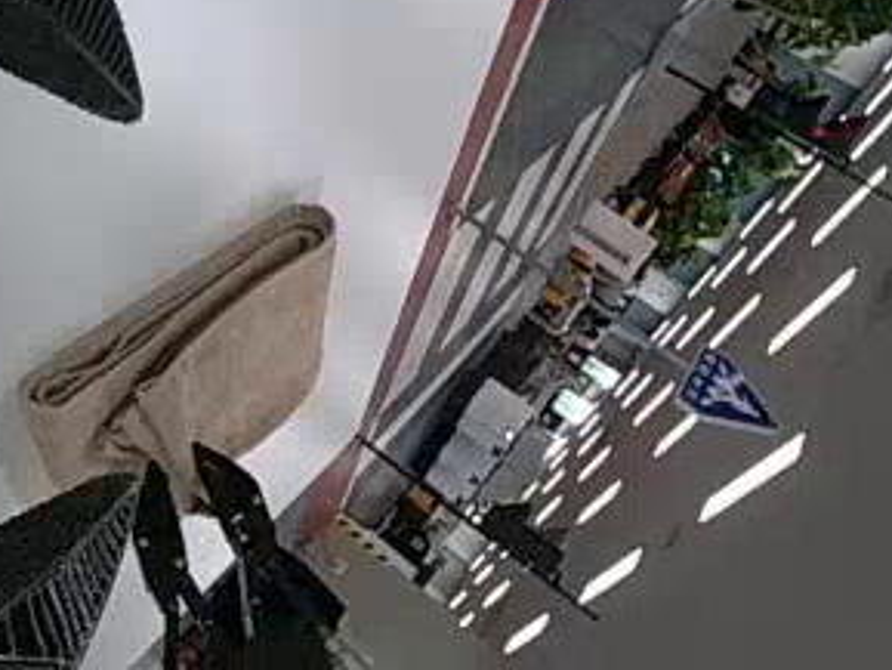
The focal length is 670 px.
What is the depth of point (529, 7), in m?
2.886
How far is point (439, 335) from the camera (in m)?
5.603
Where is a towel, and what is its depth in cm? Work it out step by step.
Location: (195, 368)
Opposite edges: (55, 479), (325, 306)
Size in the image = sqrt((325 - 55)^2 + (479 - 306)^2) = 321 px
Physical size ≈ 20.6 cm
Depth = focal length * physical size / size in the image = 670 * 20.6 / 321 = 43.0 cm
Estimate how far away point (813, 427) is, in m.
4.838
